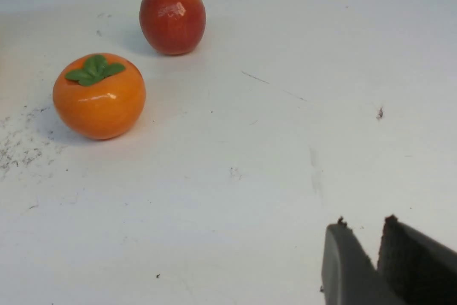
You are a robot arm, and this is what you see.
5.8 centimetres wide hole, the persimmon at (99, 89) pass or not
No
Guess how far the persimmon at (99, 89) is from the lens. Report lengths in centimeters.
33.4 centimetres
